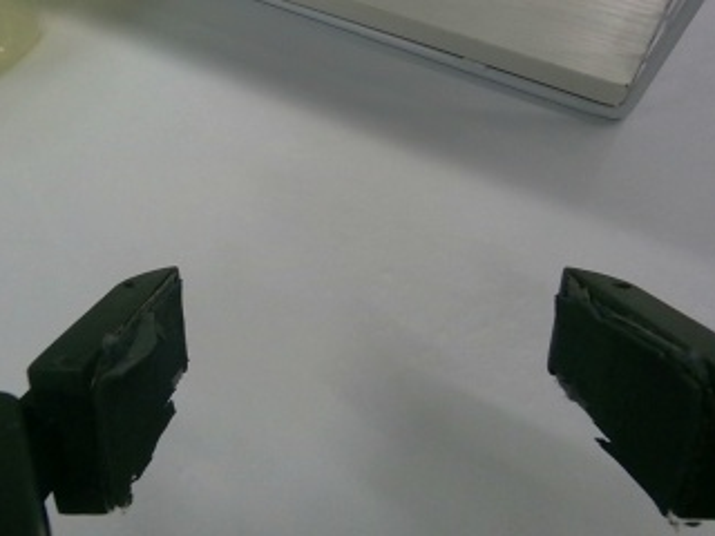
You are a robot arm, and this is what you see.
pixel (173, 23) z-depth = 22.6 centimetres
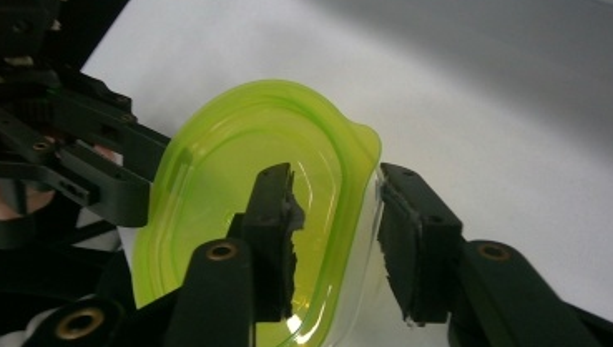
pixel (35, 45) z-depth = 19.6 centimetres
